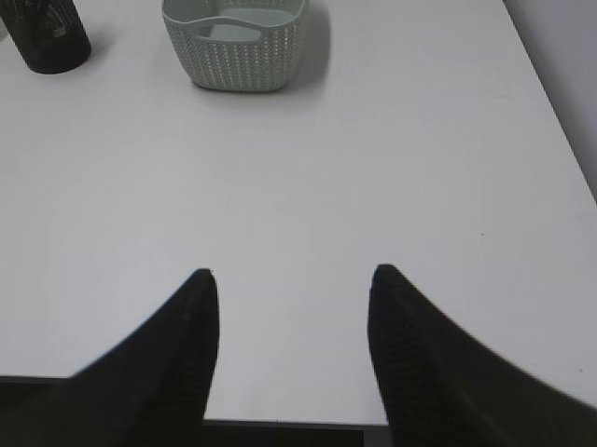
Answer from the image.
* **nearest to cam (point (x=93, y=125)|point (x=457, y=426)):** point (x=457, y=426)
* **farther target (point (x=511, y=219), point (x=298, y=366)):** point (x=511, y=219)
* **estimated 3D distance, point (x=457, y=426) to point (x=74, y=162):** 46.7cm
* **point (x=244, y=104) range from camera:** 50.6cm
